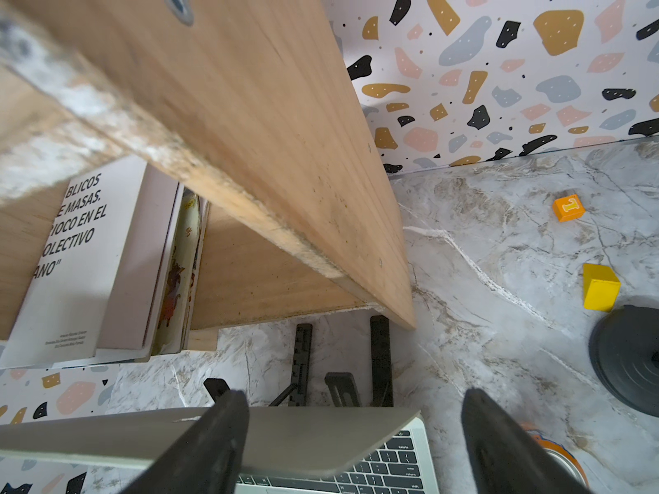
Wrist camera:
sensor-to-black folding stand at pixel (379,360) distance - 419 millimeters
